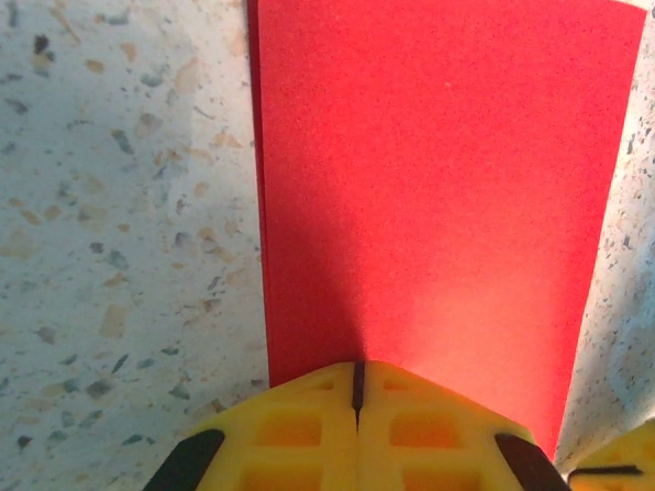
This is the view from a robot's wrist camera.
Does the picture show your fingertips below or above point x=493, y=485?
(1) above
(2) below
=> 1
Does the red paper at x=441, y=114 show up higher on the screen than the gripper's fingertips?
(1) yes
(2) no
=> 1
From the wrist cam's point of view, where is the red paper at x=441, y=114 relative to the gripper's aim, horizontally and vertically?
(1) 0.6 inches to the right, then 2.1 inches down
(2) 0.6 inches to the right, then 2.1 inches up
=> 2
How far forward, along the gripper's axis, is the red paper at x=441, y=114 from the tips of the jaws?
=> 0.7 inches
